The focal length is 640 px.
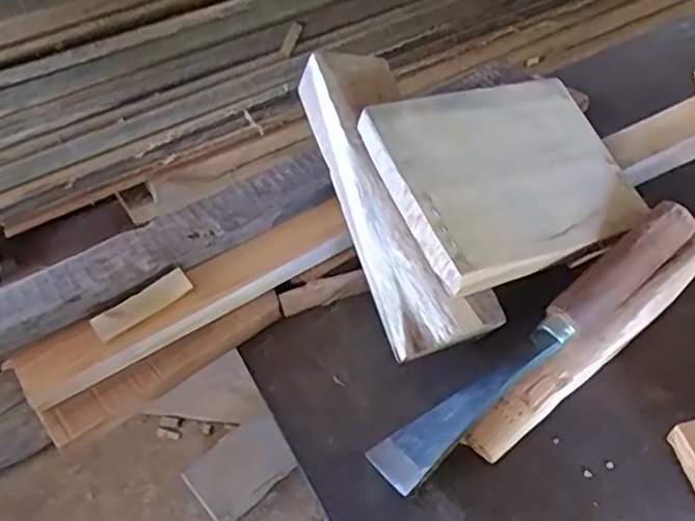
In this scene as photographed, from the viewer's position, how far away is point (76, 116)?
1.33 metres

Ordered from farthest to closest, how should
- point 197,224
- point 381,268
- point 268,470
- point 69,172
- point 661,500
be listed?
point 69,172 → point 268,470 → point 197,224 → point 381,268 → point 661,500

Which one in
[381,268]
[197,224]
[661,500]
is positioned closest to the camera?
[661,500]

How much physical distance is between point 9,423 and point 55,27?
0.79m

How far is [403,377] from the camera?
0.42 meters

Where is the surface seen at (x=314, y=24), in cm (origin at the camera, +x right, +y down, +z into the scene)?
(-7.4, -52.5, 142.3)

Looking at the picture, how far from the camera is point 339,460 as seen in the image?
394mm

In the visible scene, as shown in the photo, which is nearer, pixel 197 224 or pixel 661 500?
pixel 661 500

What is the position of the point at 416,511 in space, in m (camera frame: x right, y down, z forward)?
(0.039, 0.144, 0.367)

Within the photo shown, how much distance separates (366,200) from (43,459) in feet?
3.52

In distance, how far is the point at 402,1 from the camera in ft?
4.90

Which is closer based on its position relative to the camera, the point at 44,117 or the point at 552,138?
the point at 552,138

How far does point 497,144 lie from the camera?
0.45 meters

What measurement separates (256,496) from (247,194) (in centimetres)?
77.8

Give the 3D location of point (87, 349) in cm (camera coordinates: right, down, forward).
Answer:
(-17.1, 5.9, 42.2)

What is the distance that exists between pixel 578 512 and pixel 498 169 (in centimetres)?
22.2

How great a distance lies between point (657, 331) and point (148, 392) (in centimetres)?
34.1

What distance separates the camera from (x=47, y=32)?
4.231 ft

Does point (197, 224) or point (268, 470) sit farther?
point (268, 470)

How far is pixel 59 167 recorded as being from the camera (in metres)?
1.28

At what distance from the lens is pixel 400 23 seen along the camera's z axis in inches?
59.37

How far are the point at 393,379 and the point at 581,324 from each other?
0.408 ft

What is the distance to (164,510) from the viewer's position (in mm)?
1161
